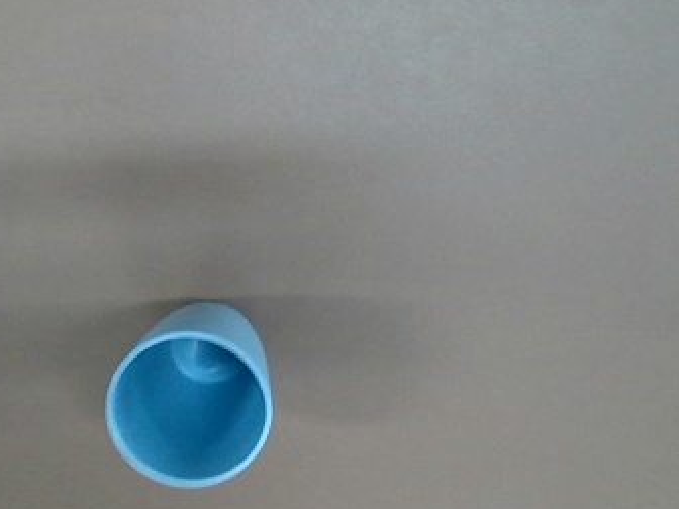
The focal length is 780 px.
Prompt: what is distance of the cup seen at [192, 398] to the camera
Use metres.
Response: 0.452

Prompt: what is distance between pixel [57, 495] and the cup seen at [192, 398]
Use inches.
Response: 4.5

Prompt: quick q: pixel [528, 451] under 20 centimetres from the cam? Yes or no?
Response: no

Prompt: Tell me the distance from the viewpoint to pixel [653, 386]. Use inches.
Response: 18.7

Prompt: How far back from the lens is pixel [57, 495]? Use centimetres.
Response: 47.4

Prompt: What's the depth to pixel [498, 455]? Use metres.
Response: 0.481

